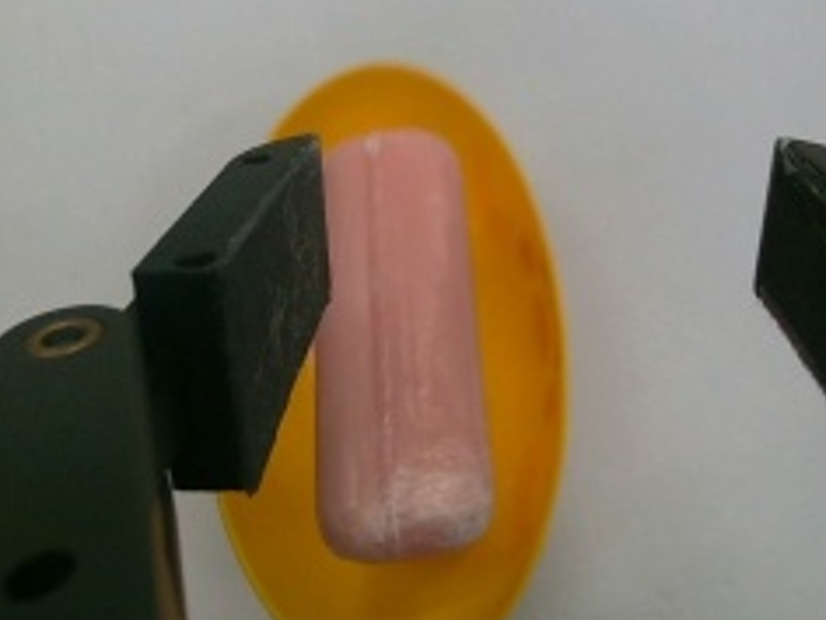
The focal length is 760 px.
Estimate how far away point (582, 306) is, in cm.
21.8
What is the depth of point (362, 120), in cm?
18.5
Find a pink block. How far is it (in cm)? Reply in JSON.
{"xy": [400, 404], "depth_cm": 12.3}
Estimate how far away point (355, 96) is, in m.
0.182
